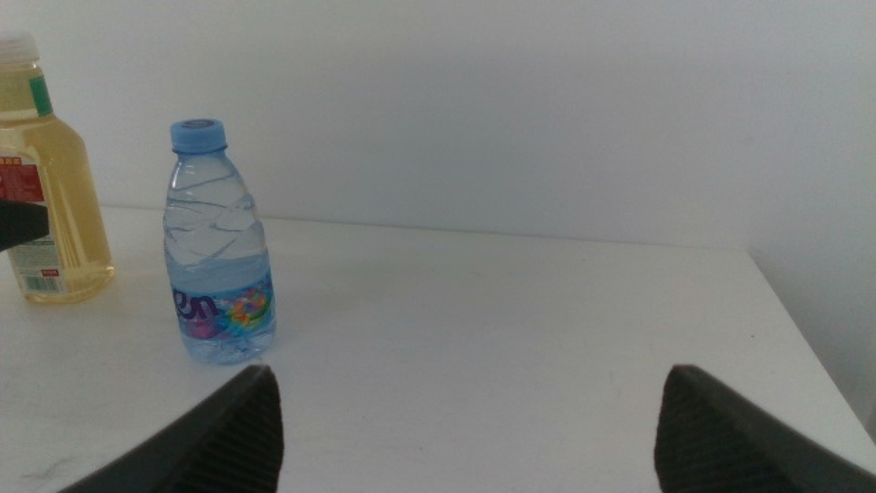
Query: Which half, bottom or top, does the bottle at column 216, row 259 occupy after the frame is given a three-quarter turn anticlockwise?
Result: top
Query: Sweeping sideways from the photo's centre, which direction gets you to the bottle at column 216, row 259 before you hit the edge, right or left?
Result: left
